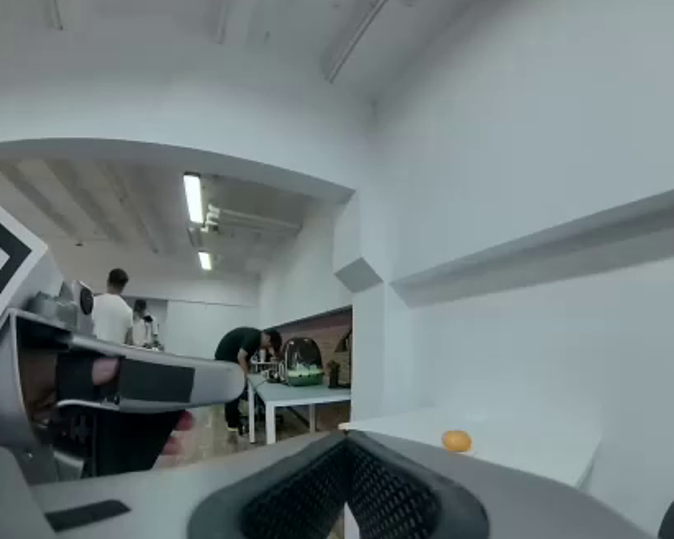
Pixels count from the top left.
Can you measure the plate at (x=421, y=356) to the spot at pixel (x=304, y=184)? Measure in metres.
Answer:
I don't see a plate.
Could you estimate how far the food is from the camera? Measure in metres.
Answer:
0.57 meters.
